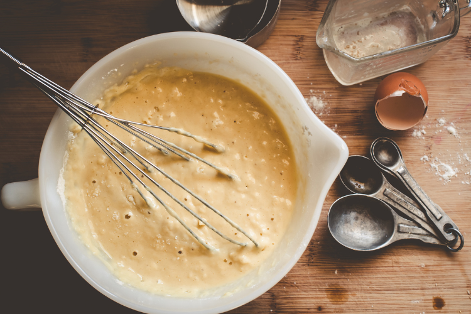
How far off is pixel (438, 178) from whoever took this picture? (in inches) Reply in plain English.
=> It's 12.2 inches away.
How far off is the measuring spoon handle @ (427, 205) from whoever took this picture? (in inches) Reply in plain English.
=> It's 11.8 inches away.
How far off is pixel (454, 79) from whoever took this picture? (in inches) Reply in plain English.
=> It's 12.4 inches away.
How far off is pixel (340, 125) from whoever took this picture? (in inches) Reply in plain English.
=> It's 12.2 inches away.
